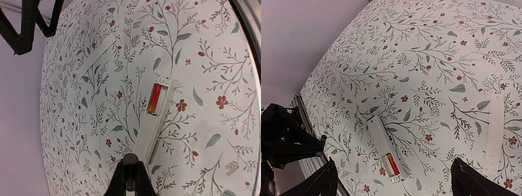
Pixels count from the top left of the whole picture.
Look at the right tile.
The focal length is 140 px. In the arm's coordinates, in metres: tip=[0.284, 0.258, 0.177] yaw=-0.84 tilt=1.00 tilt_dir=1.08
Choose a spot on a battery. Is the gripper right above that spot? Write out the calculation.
Battery: pixel (392, 164)
Going straight down, the gripper lands at: (437, 162)
Offset right in the image ≈ -0.083 m
Offset up in the image ≈ 0.002 m
Image right, in the arm's axes = (cos(yaw), sin(yaw)) = (cos(-0.84), sin(-0.84)) = (0.667, -0.745)
Image up, in the arm's axes = (-sin(yaw), cos(yaw)) = (0.745, 0.667)
Move = offset right · image right + offset up · image up = -0.083 · (0.667, -0.745) + 0.002 · (0.745, 0.667) = (-0.054, 0.063) m
Target = tip + move = (0.284, 0.258) + (-0.054, 0.063) = (0.230, 0.321) m
Distance to move = √((-0.054)² + 0.063²) = 0.083 m
Lined up (within 0.02 m)? 0.083 ≥ 0.02, so no
